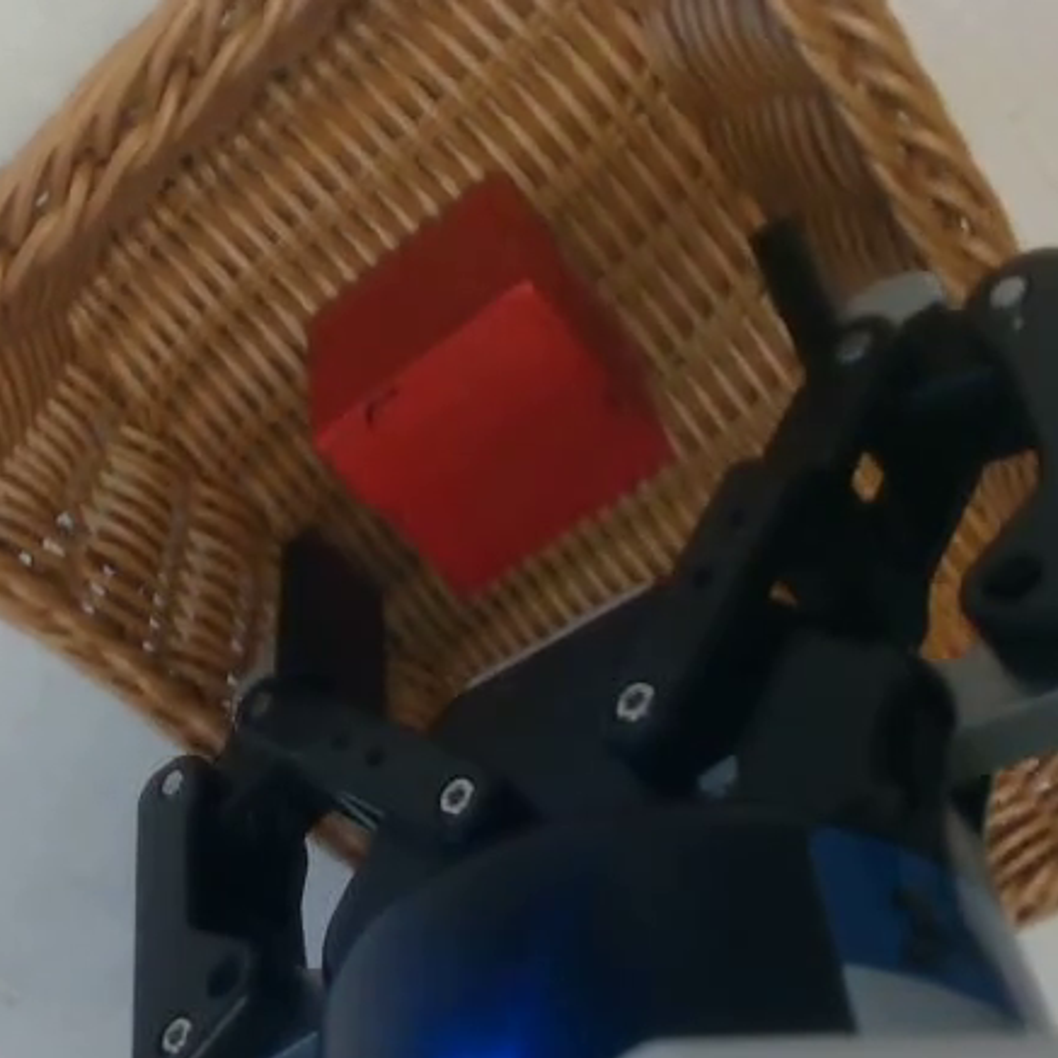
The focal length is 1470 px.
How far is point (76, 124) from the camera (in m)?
0.23
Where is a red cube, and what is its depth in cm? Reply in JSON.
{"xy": [490, 412], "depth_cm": 26.4}
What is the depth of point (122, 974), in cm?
47.5
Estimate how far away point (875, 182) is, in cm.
25.2
